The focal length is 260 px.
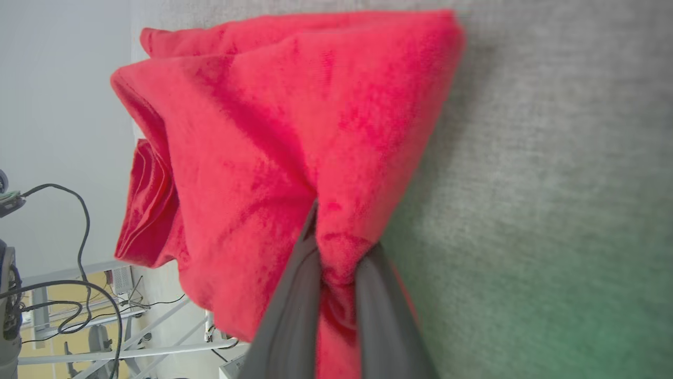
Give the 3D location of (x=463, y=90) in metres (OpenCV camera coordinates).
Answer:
(0.036, -0.027, 0.073)

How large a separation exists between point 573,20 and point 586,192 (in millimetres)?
39

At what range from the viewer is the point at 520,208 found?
69mm

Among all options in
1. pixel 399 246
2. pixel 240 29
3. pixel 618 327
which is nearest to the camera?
pixel 618 327

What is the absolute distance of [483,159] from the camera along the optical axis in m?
0.072

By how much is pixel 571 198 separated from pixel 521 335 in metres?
0.044

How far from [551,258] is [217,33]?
171 millimetres

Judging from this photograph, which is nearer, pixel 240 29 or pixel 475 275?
pixel 475 275

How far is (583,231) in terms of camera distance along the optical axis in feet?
0.198

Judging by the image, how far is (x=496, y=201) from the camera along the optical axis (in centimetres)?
7.2

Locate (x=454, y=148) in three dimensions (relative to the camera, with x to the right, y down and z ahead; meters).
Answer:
(0.036, -0.012, 0.078)

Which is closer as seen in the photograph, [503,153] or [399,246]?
[503,153]

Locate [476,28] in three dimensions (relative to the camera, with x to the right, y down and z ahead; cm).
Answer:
(3.8, -4.3, 6.8)

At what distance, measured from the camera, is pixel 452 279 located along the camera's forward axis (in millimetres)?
86

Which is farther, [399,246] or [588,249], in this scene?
[399,246]

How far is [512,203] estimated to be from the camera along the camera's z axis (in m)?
0.070

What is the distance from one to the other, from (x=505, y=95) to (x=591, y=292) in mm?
54

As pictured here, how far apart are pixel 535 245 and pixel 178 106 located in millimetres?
157

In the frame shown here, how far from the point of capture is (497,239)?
0.074m

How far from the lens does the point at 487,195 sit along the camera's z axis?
7.4 cm

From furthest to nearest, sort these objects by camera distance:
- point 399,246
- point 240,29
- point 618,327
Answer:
point 240,29 > point 399,246 > point 618,327

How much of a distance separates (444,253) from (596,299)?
0.039 metres

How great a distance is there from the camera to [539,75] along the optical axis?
0.060 meters
